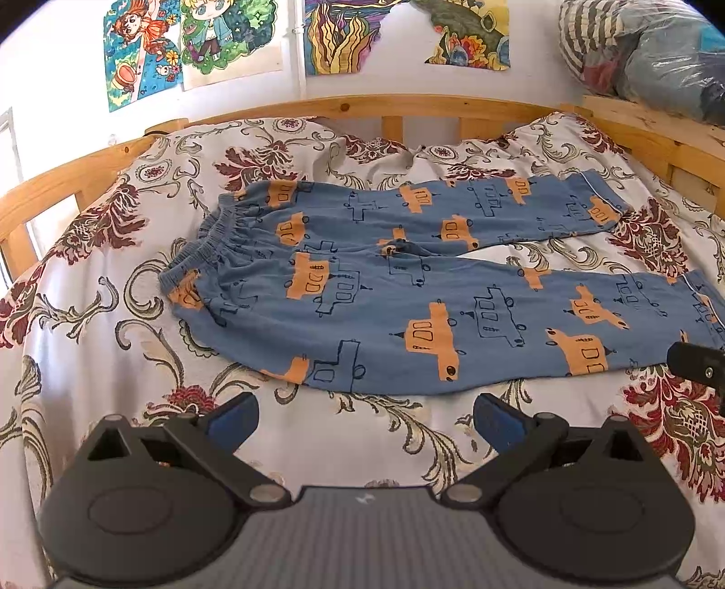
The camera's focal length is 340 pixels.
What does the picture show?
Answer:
Patterned blue pants are laid out on a bed with a floral cover and a curved wooden frame, with colorful pictures on the wall behind and a dark gripper in the foreground.
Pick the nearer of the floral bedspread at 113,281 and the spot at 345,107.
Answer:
the floral bedspread
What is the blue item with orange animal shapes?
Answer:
It is a pair of blue pants with an elastic waistband.
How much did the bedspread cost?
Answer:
Can't tell from the photo.
